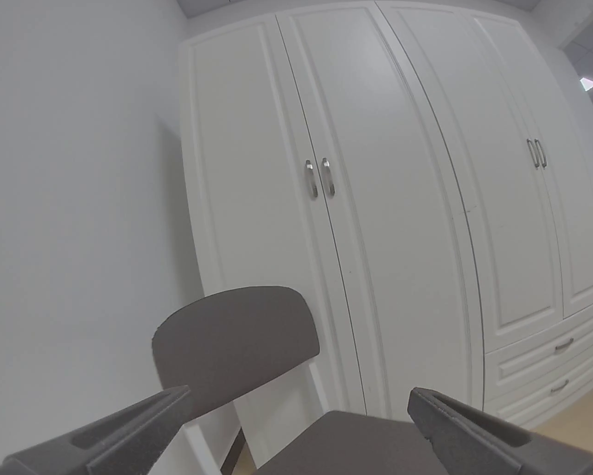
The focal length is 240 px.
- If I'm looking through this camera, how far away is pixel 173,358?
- 33.3cm
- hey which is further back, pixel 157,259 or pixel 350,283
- Pixel 157,259
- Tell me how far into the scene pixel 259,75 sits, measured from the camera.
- 72.4cm
